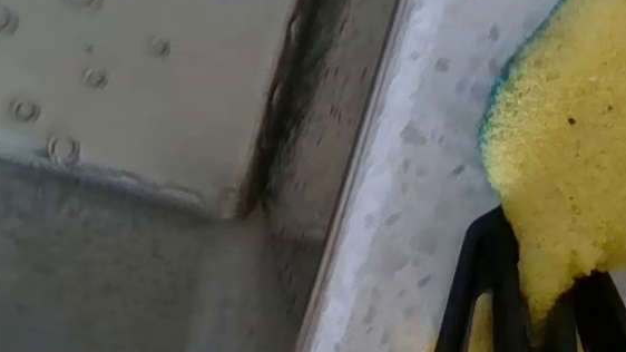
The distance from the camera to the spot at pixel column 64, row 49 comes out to 347 millimetres.
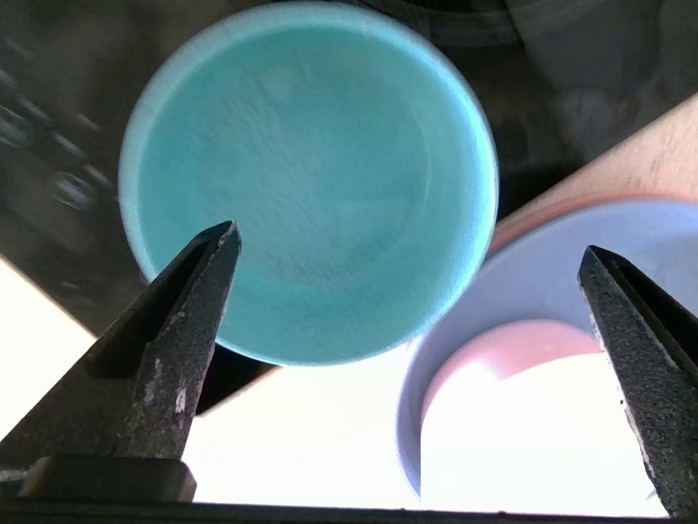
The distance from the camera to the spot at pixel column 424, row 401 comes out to 221 millimetres.
